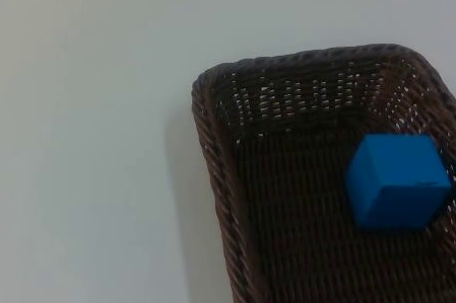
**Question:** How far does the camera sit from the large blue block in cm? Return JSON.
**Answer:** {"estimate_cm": 42.8}

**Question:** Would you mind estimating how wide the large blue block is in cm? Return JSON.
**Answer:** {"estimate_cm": 7.6}

